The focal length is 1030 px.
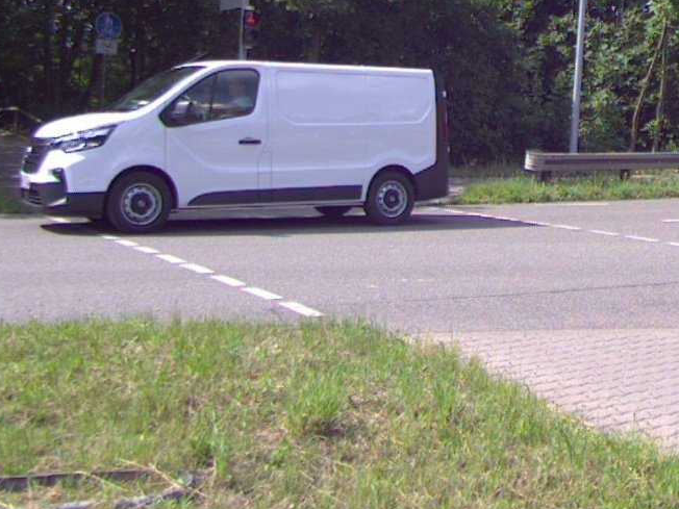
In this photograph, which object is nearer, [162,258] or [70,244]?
[162,258]

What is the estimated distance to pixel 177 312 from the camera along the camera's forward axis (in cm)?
627

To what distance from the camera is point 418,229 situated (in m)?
11.6

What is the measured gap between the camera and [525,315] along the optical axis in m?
6.87

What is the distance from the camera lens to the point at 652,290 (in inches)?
311

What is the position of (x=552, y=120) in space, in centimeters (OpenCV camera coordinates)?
(500, -301, 2354)

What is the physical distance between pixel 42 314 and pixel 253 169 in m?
5.76

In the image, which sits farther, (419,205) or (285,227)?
(419,205)

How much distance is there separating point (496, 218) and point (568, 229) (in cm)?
156

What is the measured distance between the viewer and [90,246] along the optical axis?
9.87 m

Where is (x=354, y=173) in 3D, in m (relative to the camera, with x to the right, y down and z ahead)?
(0.21, -0.97, 12.78)

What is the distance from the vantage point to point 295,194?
1248cm

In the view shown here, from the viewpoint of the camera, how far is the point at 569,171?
1879cm

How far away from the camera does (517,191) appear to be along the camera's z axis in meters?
17.6

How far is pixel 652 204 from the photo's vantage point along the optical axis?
1553 centimetres

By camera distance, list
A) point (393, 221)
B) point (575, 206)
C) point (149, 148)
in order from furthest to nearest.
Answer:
point (575, 206)
point (393, 221)
point (149, 148)

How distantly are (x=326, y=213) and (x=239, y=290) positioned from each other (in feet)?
19.9

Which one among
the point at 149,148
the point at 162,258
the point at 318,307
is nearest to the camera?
the point at 318,307

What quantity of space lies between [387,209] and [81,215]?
3927mm

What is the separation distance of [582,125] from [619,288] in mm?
18975

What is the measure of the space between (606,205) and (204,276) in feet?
28.7

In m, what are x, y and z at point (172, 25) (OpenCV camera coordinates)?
(-3.82, -5.15, 24.53)

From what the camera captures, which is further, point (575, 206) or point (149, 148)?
point (575, 206)
